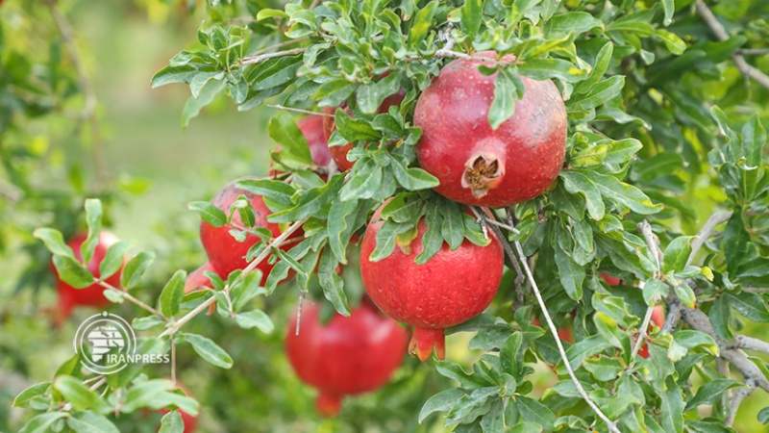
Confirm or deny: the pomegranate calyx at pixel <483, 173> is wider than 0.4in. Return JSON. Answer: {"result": true}
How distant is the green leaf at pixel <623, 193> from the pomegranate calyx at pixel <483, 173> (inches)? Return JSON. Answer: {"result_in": 4.0}
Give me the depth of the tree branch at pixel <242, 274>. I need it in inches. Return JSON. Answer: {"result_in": 29.4}
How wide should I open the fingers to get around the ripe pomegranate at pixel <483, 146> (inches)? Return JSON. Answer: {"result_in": 3.5}
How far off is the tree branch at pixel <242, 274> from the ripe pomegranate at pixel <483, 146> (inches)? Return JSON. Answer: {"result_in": 6.8}
